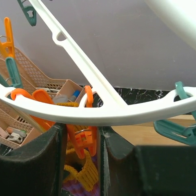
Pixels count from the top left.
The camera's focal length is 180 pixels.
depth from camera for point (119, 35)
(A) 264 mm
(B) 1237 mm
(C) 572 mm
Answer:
(C)
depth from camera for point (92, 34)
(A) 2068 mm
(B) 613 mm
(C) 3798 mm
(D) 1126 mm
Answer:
(B)
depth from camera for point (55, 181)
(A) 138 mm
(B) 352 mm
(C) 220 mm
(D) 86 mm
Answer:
(D)
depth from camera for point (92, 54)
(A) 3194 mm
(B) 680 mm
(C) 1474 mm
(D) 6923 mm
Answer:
(B)
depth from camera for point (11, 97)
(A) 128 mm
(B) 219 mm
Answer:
(A)
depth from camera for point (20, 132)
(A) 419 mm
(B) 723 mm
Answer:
(B)
